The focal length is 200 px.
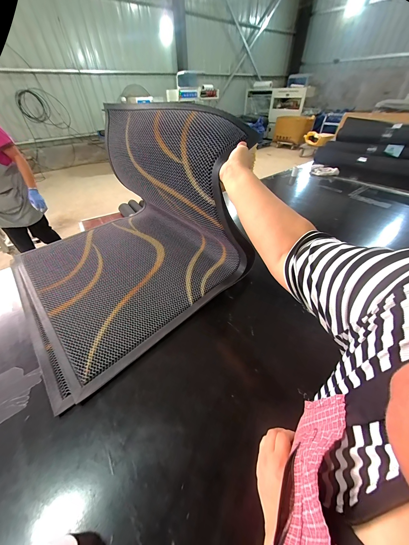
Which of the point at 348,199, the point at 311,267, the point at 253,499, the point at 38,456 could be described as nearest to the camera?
the point at 311,267

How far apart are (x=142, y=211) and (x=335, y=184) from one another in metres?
1.433

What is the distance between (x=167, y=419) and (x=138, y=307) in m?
0.319

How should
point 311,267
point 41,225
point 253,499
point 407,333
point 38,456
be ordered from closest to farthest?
point 407,333, point 311,267, point 253,499, point 38,456, point 41,225

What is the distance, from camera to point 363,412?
204 millimetres

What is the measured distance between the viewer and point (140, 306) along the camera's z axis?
0.638m

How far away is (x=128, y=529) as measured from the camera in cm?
32.0

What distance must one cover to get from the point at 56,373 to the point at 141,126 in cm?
82.5

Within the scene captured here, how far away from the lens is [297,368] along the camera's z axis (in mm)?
503

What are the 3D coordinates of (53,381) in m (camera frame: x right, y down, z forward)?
(-0.363, 0.261, 0.477)

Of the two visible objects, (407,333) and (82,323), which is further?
(82,323)

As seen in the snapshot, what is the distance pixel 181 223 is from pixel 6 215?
1.750 meters

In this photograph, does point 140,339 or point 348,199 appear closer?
point 140,339

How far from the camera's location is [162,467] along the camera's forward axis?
0.373 m

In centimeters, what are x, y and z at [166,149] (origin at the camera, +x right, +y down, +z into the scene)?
(-11.8, -38.0, 61.7)

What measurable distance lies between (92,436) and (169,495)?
18.8 centimetres

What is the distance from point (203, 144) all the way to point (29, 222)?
2054 mm

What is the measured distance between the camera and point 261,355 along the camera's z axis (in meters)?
0.534

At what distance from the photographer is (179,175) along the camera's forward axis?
1.950ft

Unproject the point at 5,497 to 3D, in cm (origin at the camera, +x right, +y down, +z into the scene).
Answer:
(-34.8, 39.4, 34.8)

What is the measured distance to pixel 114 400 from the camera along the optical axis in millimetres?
450

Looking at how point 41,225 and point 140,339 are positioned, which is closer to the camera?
point 140,339

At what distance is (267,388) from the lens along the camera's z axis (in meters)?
0.473
